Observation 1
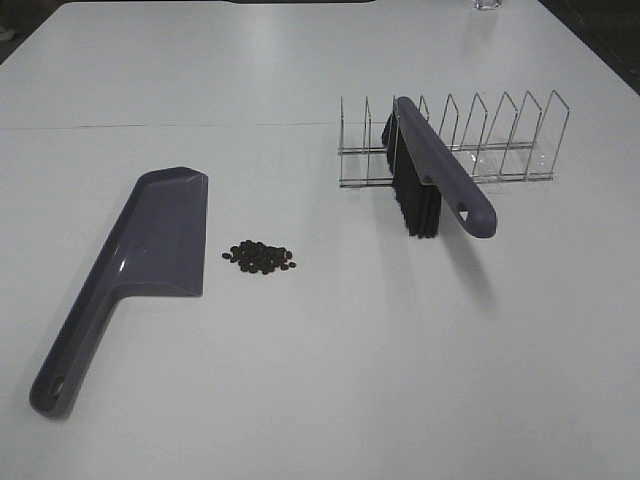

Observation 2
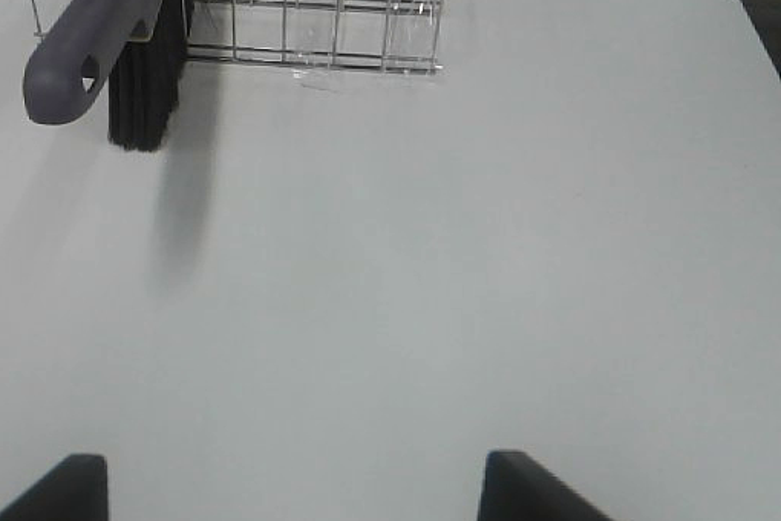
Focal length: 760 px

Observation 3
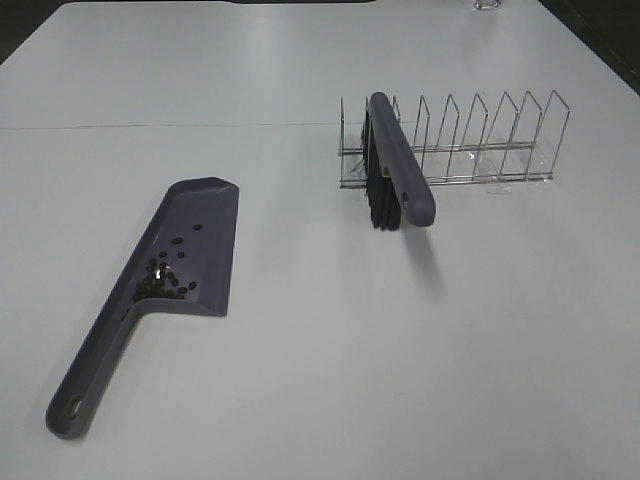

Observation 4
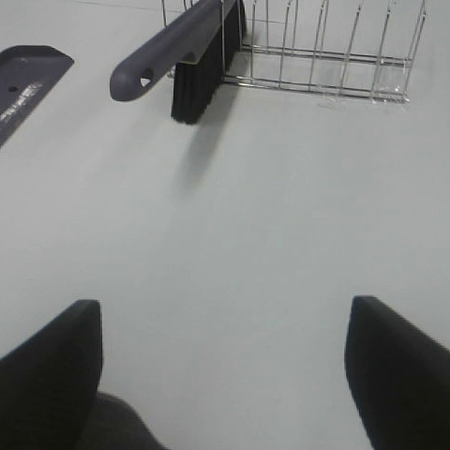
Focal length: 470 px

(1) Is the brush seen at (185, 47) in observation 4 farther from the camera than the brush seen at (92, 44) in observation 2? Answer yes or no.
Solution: yes
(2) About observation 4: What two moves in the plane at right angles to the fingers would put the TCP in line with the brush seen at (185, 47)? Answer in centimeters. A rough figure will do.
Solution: 3 centimetres to the left, then 6 centimetres up
